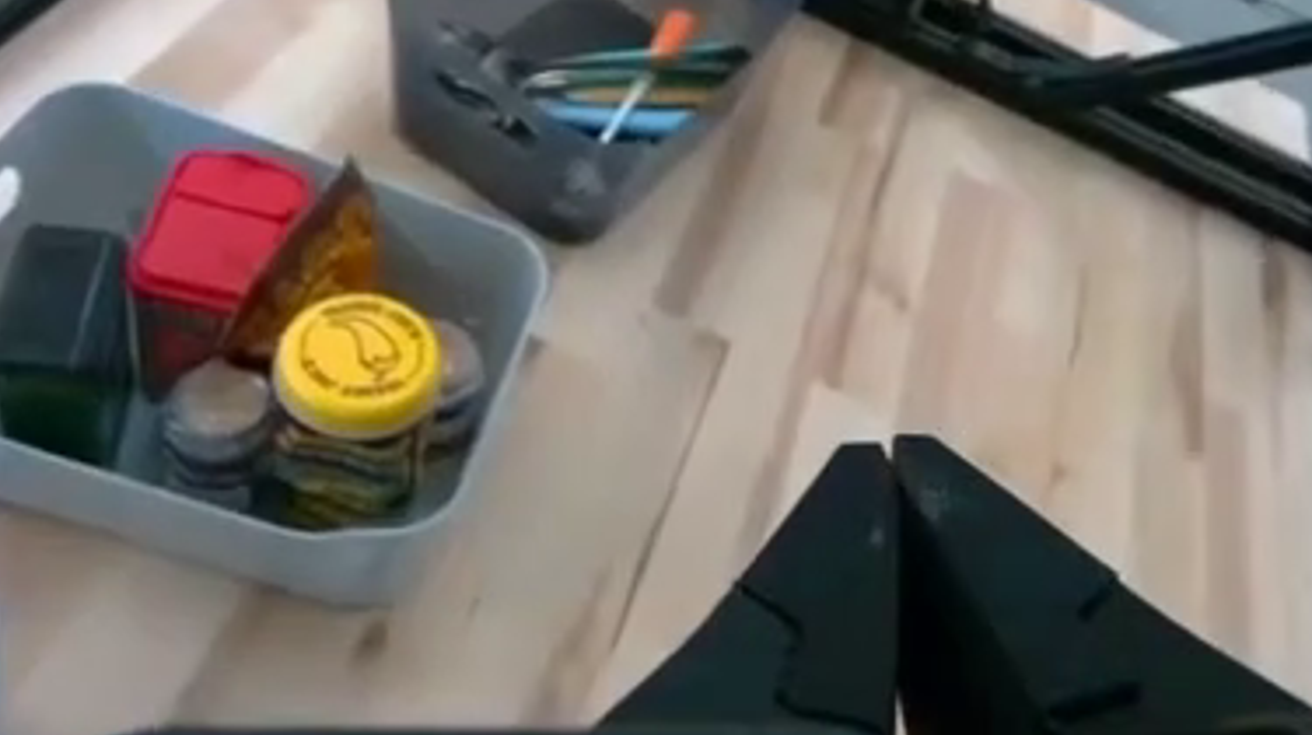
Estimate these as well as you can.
For the red-lidded container located at (236, 194), the width is 4.0 cm.
Along the camera's viewing axis, the red-lidded container located at (236, 194) is 40.5 cm out.
